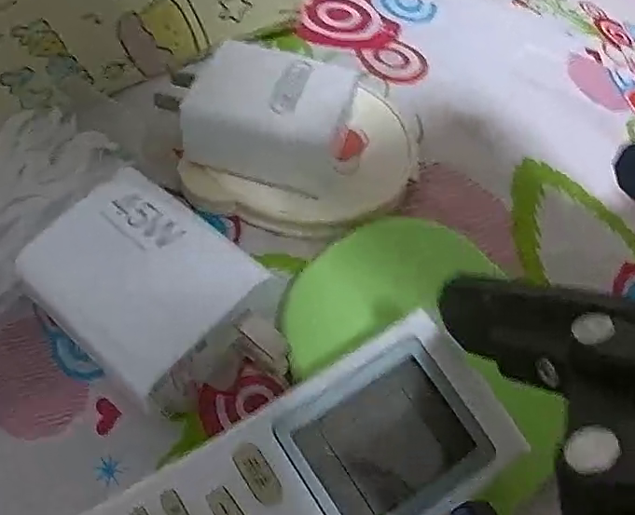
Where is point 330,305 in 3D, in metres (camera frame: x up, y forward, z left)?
(-0.013, 0.160, -0.004)

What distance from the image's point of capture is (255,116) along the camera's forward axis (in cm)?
16.0

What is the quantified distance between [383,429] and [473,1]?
0.784 ft

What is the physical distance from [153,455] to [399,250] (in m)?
0.09

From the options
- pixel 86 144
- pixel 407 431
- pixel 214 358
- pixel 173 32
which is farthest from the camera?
pixel 173 32

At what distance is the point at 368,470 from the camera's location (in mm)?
117

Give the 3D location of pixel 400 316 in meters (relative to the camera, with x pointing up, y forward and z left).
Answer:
(-0.016, 0.160, -0.024)

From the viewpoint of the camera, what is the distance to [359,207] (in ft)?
0.59

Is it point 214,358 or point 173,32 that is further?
point 173,32

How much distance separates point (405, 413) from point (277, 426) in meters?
0.03

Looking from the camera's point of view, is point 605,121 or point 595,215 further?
point 605,121

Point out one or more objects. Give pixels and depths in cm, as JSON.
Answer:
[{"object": "grey screen", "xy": [393, 440], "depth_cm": 12.1}]

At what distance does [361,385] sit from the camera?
0.416 feet

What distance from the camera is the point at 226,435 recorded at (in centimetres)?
12.0

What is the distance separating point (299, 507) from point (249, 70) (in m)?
0.13

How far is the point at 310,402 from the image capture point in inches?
4.90

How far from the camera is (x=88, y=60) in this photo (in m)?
0.18

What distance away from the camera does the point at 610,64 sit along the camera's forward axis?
262mm
